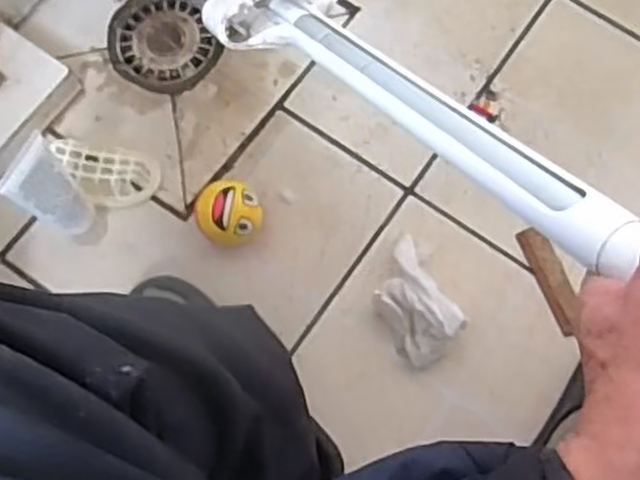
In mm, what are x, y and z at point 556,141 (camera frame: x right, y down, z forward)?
(256, -107, 819)

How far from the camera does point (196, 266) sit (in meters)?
0.797

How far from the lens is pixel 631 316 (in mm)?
297

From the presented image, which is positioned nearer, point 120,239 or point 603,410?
point 603,410

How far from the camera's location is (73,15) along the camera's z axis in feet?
2.892

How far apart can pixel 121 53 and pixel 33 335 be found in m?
0.568

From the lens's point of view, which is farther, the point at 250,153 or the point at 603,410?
the point at 250,153

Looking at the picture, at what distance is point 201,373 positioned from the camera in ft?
1.622

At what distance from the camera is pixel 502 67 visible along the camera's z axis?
2.770 ft

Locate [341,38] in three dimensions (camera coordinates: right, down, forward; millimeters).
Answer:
(16, -149, 569)

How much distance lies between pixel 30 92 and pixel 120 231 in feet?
0.580

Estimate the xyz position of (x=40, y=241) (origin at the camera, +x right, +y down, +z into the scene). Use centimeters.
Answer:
(-28.5, 0.1, 80.2)

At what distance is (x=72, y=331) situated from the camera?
399mm

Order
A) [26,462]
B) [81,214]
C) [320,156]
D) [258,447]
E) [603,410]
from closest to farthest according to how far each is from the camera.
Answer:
[603,410], [26,462], [258,447], [81,214], [320,156]

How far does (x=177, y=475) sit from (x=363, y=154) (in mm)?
493

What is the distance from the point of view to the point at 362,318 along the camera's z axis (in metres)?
0.771

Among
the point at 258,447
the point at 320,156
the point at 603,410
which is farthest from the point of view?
the point at 320,156

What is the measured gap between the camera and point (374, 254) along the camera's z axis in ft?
2.588

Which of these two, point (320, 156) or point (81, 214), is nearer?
point (81, 214)

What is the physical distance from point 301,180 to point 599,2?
15.68 inches

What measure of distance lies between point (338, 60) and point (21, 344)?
0.301 m

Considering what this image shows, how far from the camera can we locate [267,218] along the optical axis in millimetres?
805

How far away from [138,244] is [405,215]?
0.278 meters
